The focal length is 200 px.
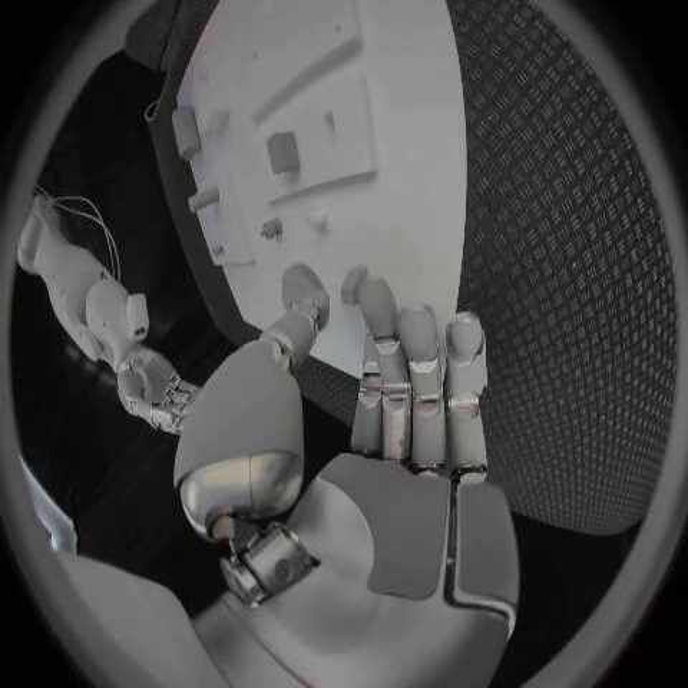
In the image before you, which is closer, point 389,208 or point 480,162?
point 480,162

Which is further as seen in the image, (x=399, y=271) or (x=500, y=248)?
(x=399, y=271)

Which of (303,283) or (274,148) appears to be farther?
(303,283)

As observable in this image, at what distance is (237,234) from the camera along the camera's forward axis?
209mm

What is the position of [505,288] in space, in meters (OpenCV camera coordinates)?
(0.096, -0.027, 0.094)

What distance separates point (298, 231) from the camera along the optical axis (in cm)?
16.3

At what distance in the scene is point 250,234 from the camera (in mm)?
208

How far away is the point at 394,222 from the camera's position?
113 millimetres

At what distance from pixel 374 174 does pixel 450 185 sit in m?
0.046

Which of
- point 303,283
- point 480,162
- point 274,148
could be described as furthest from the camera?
point 303,283

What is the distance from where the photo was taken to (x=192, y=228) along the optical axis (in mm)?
342

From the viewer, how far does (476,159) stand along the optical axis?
0.071 meters

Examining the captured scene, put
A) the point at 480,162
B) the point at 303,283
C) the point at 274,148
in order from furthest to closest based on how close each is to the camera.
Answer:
1. the point at 303,283
2. the point at 274,148
3. the point at 480,162

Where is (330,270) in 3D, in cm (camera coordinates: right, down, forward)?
(-1.5, -5.2, 16.5)

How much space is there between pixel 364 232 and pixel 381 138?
2.08 inches

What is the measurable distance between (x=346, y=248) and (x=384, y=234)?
0.035 m

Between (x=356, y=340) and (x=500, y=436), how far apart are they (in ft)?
0.528

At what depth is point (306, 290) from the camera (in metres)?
0.178

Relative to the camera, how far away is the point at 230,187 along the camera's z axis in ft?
0.568

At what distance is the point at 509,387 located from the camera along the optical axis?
120 mm

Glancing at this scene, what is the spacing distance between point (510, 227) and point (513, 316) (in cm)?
4.5

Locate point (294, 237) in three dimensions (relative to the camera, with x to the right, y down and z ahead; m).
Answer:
(-0.050, -0.081, 0.170)
